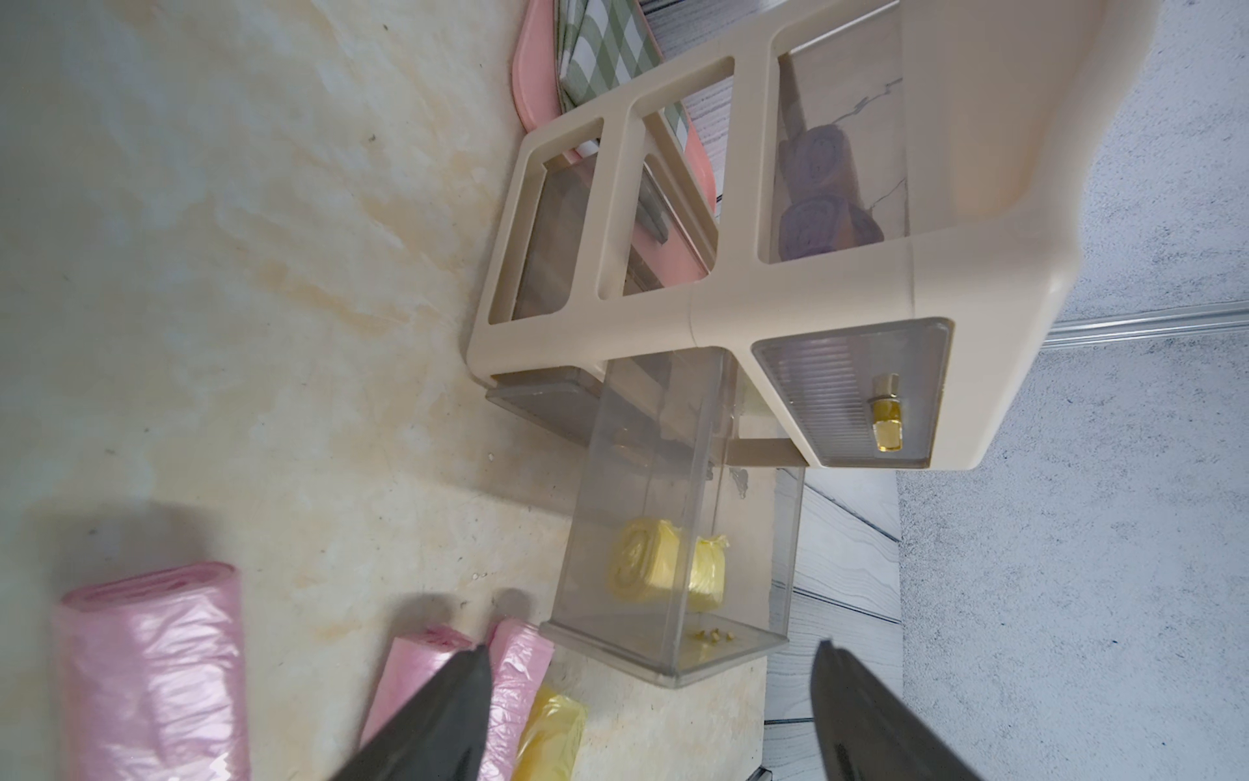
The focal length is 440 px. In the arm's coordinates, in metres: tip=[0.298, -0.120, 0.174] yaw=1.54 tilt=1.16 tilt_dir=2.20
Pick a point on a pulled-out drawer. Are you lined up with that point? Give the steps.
Pulled-out drawer: at (675, 515)
Spot straight below the gripper: (284, 576)
Gap right in the picture ≈ 0.069 m
Gap up in the picture ≈ 0.022 m
Picture right, in the arm's axes = (cos(yaw), sin(yaw)) = (cos(1.54), sin(1.54)) = (0.031, 1.000)
Picture up, in the arm's axes = (-sin(yaw), cos(yaw)) = (-1.000, 0.031)
Move = gap right * picture right + gap up * picture up = 0.069 * (0.031, 1.000) + 0.022 * (-1.000, 0.031) = (-0.020, 0.070) m
Target = tip + move = (0.298, -0.120) + (-0.020, 0.070) = (0.278, -0.050) m
Distance to move = sqrt((-0.020)^2 + 0.070^2) = 0.073 m
Lined up (within 0.02 m)? 0.073 >= 0.02, so no
